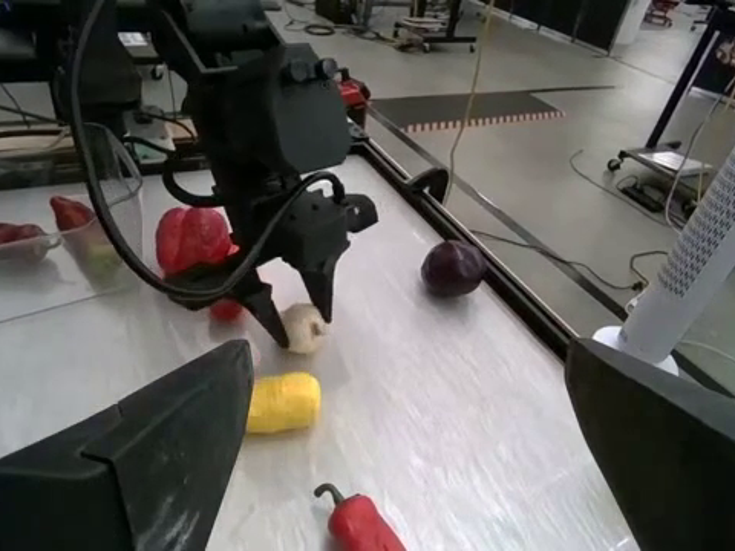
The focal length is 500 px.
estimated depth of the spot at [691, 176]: 297.0 centimeters
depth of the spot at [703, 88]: 348.5 centimeters
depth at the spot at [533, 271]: 225.8 centimeters
